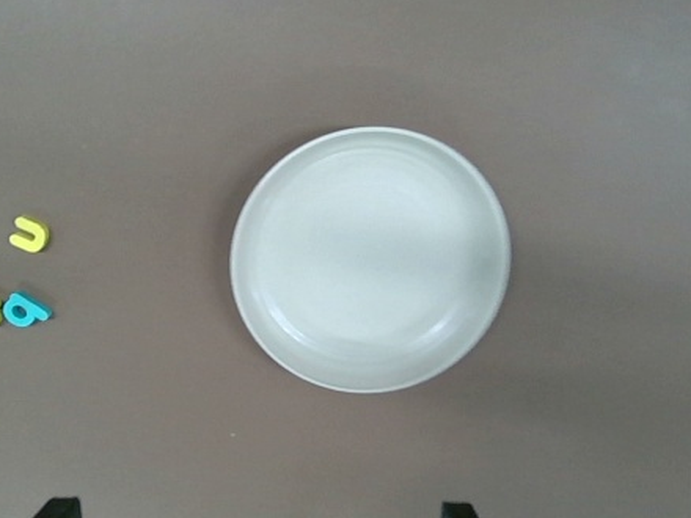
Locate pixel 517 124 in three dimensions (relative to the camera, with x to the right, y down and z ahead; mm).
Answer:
(121, -94, 443)

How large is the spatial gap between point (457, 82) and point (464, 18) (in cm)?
4.1

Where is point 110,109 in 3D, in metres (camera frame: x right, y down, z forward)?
(-0.165, -0.105, 0.423)

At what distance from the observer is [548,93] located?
0.439 m

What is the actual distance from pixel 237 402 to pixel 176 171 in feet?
0.628

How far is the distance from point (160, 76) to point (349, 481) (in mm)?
357

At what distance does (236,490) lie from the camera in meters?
0.512

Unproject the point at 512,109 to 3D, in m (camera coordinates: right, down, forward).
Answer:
(0.116, -0.105, 0.440)

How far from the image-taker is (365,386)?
0.470m

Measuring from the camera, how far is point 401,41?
1.389 ft

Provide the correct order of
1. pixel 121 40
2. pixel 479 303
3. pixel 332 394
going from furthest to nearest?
pixel 332 394 > pixel 479 303 > pixel 121 40

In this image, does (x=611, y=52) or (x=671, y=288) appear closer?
(x=611, y=52)

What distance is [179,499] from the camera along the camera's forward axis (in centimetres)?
51.2

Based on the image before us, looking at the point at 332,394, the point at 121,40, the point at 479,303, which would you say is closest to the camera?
the point at 121,40

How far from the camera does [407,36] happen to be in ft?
1.388

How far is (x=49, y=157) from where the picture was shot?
429 millimetres

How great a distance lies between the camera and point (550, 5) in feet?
1.391

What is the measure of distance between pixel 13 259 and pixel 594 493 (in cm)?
52.0

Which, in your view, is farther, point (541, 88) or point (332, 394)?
point (332, 394)

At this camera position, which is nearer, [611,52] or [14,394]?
[611,52]

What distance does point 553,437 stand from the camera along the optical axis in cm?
51.3

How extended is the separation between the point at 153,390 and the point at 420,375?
0.706ft

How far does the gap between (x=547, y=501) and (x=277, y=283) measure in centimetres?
31.0
